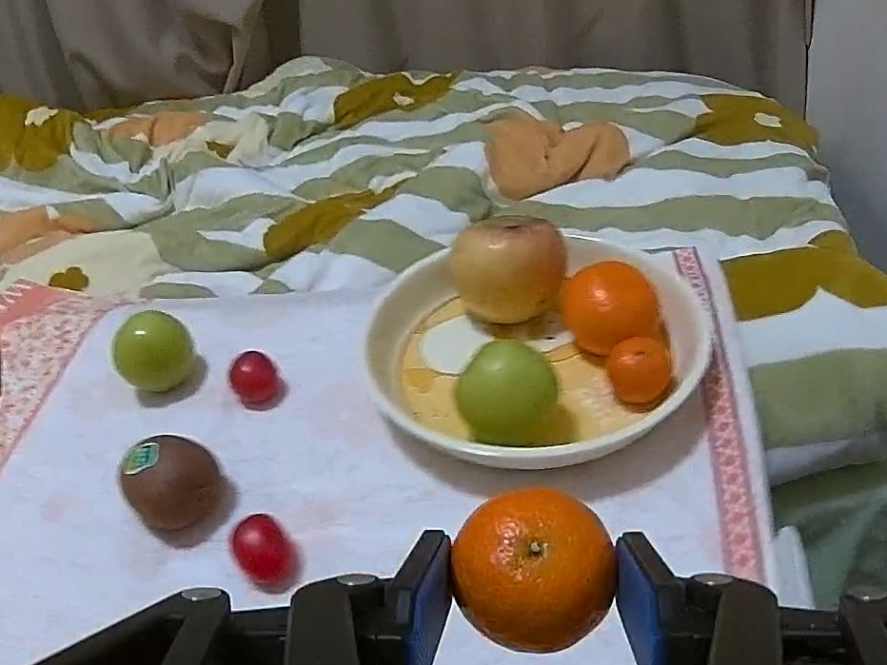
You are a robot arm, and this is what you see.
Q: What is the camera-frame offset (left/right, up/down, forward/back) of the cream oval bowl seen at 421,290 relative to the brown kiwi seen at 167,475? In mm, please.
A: 114 mm to the right / 107 mm up / 127 mm forward.
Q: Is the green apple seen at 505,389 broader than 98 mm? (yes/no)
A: No.
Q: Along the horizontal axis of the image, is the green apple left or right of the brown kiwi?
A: Right.
